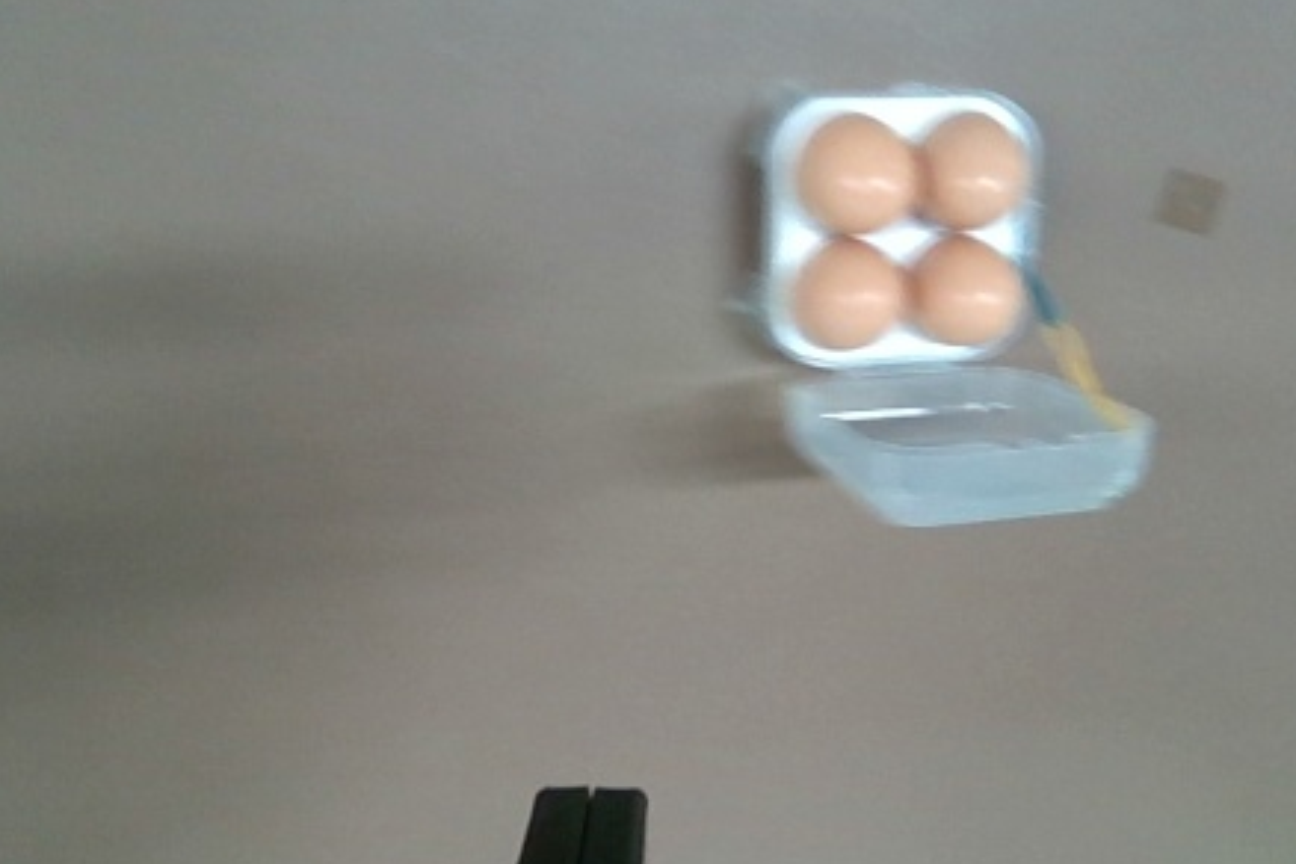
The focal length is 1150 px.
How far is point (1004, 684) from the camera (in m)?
0.544
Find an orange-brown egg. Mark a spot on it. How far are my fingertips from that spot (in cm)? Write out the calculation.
Where the fingertips would meet: pixel (591, 854), depth ≈ 16.4 cm
Orange-brown egg: pixel (966, 282), depth ≈ 41.5 cm
Forward = object depth - fingertip depth = 41.5 - 16.4 = 25.1 cm
Right of the fingertips ≈ 12.0 cm
Down from the fingertips ≈ -11.2 cm
Total distance = √(forward² + right² + down²) = √(25.1² + 12.0² + (-11.2)²) = 30.0 cm
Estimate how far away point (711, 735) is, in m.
0.517
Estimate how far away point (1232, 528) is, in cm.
54.6
